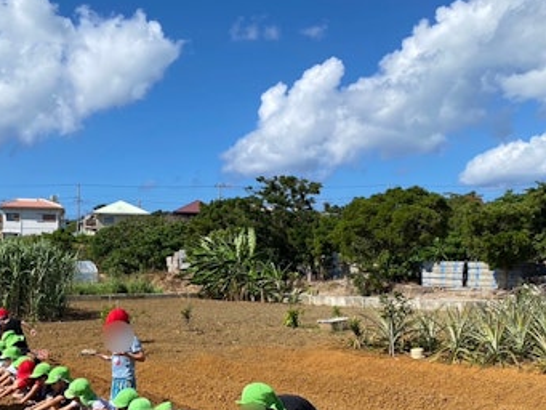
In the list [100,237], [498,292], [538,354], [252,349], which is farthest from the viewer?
[100,237]

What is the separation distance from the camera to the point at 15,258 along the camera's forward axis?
1536 centimetres

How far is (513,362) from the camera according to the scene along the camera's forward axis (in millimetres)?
10199

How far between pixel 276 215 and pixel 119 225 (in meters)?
13.0

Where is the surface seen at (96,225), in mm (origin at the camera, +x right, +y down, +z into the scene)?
(-20921, 2333, 73160)

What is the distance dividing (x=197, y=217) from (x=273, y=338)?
18.9 metres

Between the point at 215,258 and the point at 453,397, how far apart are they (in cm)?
1804

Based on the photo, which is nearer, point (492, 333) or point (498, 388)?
point (498, 388)

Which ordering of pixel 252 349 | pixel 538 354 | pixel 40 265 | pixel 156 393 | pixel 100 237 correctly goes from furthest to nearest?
pixel 100 237 → pixel 40 265 → pixel 252 349 → pixel 538 354 → pixel 156 393

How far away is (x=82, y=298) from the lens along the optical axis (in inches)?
868

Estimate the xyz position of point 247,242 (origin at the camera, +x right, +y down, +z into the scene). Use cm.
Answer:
(-110, 159, 2632)

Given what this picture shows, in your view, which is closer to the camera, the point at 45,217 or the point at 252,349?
the point at 252,349

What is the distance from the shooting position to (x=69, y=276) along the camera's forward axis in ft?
55.6

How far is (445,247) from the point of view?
29700mm

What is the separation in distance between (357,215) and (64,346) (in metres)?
17.4

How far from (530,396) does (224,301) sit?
16.6 metres

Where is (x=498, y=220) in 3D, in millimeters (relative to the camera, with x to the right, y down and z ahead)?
(8463, 673, 25430)

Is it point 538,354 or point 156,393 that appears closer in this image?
point 156,393

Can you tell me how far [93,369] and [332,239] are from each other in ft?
61.1

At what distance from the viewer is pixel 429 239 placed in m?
27.2

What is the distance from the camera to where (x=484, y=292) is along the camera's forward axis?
25.2m

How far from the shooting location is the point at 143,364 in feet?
33.5

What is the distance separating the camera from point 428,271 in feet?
94.3
